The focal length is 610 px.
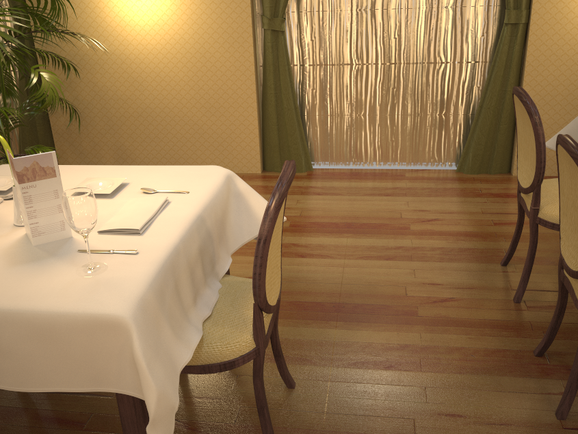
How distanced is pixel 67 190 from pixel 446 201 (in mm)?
2881

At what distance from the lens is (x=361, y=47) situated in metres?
4.34

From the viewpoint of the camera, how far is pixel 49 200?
5.87 feet

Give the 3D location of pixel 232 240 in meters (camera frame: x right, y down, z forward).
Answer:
(-0.22, 0.09, 2.31)

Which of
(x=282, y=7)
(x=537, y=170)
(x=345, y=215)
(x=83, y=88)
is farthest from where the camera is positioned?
(x=83, y=88)

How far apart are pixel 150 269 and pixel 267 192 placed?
104 inches

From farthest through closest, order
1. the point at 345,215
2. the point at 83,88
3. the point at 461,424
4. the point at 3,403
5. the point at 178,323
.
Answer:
the point at 83,88
the point at 345,215
the point at 3,403
the point at 461,424
the point at 178,323

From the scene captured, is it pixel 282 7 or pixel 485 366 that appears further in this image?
pixel 282 7

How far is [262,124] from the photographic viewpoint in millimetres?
4580

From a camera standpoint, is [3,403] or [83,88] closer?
[3,403]

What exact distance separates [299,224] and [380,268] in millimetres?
735

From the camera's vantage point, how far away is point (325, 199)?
409cm

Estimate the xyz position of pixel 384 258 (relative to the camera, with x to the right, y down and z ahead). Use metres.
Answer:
(0.52, 0.22, 3.27)

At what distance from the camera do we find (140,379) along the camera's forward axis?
56.7 inches

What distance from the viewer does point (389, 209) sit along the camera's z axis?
3894mm

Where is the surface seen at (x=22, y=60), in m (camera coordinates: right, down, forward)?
(-1.87, -1.10, 4.26)

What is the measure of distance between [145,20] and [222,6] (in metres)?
0.58

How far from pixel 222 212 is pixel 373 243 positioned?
4.73 ft

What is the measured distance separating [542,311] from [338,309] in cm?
91

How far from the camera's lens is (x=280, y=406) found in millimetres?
2227

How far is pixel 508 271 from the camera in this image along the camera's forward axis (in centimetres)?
309

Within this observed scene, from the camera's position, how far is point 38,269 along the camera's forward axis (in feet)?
5.47

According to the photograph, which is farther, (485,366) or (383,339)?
(383,339)
